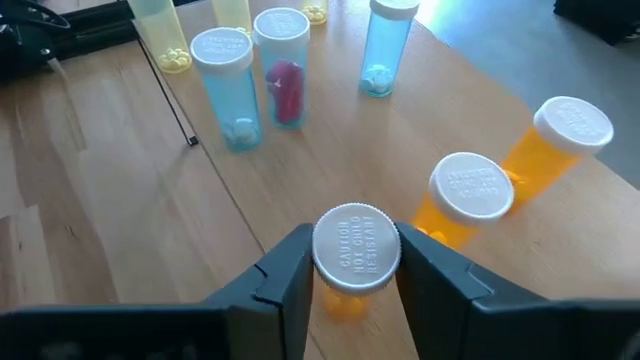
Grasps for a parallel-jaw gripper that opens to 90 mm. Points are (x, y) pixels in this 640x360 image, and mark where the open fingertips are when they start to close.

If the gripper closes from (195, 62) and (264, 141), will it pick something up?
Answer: Yes

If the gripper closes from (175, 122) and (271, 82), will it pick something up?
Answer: No

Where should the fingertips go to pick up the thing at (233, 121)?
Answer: [[191, 79], [263, 126]]

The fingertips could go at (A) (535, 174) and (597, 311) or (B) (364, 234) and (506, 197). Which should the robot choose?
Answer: B

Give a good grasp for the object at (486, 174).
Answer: [[394, 186], [494, 263]]

